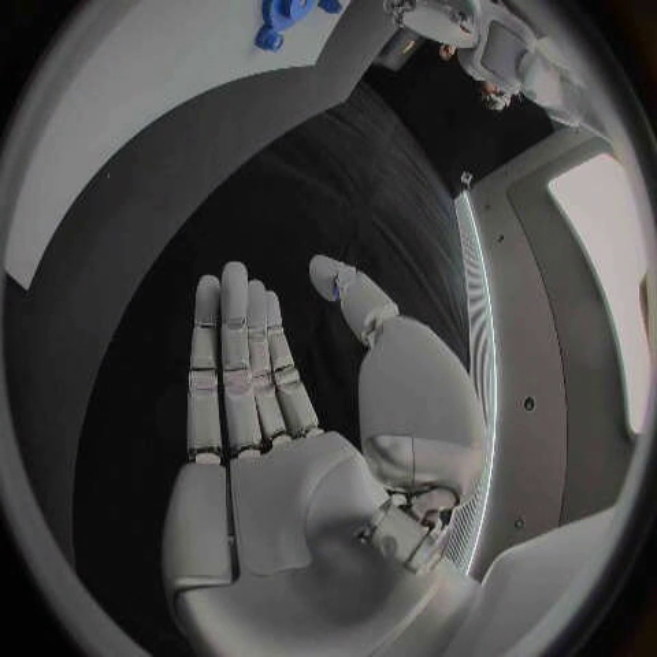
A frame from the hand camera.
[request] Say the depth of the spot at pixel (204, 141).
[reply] 139 millimetres.
